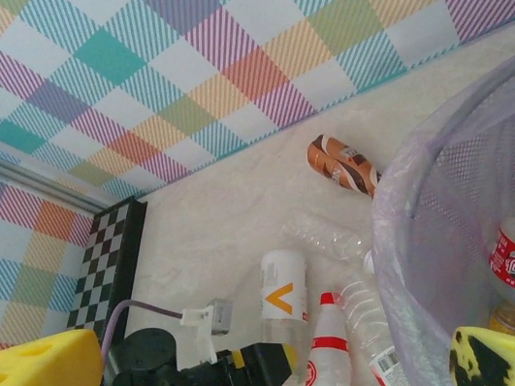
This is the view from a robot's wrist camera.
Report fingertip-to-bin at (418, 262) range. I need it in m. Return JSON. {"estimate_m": 0.146}
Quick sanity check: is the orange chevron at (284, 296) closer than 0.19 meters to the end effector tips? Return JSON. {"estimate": false}
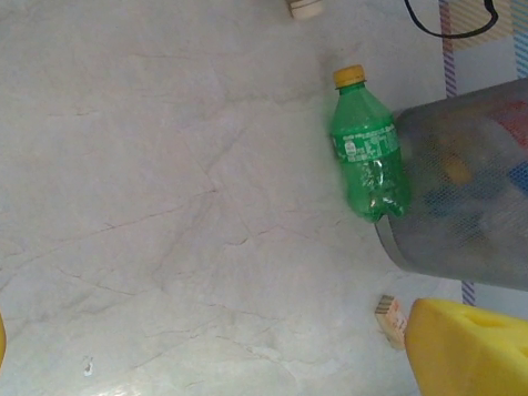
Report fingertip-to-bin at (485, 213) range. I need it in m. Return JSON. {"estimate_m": 0.413}
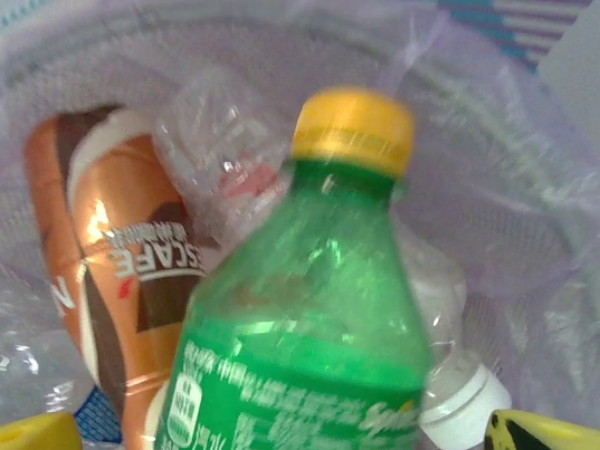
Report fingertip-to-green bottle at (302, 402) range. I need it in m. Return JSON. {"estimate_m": 0.008}
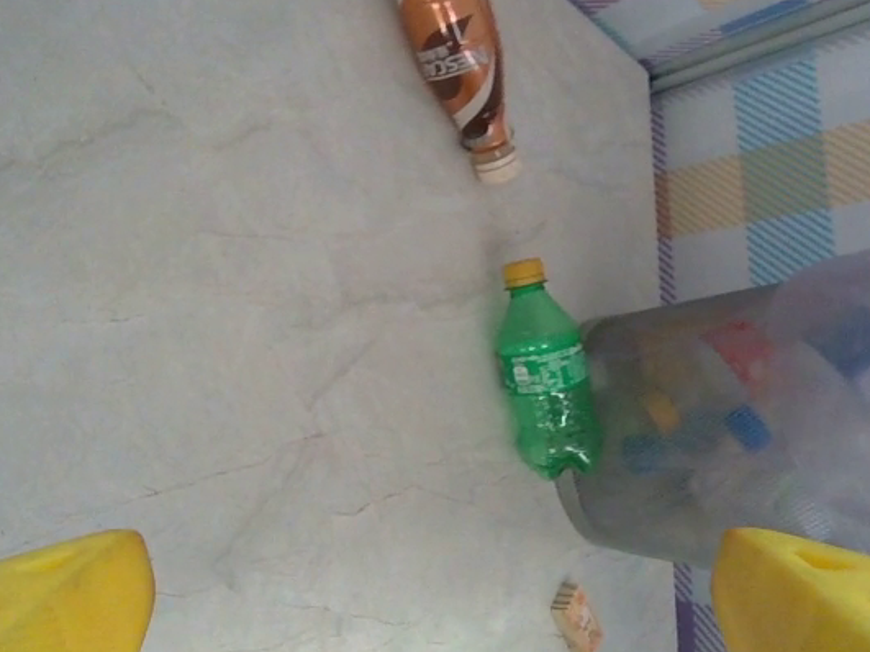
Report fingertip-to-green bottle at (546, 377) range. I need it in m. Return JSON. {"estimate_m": 0.367}
